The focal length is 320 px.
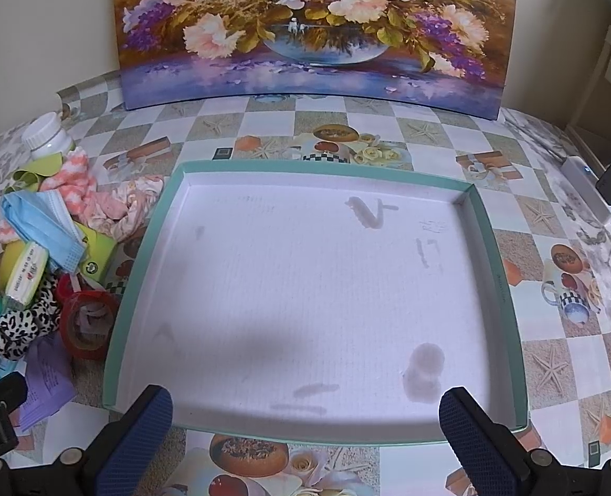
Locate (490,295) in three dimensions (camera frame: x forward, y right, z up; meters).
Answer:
(0.242, 0.159, -0.036)

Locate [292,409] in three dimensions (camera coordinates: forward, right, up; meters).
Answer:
(0.195, -0.009, -0.107)

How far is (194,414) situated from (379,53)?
0.478 metres

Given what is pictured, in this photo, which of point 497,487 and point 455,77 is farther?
point 455,77

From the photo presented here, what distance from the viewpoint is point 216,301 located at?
24.1 centimetres

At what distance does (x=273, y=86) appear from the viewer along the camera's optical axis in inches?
16.83

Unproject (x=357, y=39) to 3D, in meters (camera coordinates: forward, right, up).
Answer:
(0.381, 0.072, 0.297)

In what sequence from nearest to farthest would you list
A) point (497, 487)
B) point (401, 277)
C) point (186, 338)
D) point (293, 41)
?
point (497, 487), point (186, 338), point (401, 277), point (293, 41)

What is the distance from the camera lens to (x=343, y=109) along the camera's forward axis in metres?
0.411

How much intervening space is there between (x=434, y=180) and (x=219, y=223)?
0.210 m

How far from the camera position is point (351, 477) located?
0.554ft

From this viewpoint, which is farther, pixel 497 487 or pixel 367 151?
pixel 367 151

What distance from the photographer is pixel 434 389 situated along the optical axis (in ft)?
0.665

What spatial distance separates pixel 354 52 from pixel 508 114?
302mm

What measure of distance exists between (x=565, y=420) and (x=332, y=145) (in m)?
0.370

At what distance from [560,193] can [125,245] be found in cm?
54.3

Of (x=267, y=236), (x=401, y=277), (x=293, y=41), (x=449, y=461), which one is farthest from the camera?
(x=293, y=41)

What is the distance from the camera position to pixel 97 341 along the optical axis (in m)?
0.209

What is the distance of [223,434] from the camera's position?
0.185 metres

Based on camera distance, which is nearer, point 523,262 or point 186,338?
point 186,338

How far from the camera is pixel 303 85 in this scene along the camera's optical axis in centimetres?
42.7

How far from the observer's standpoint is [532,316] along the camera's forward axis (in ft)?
0.786

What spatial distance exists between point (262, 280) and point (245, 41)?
35.0 centimetres
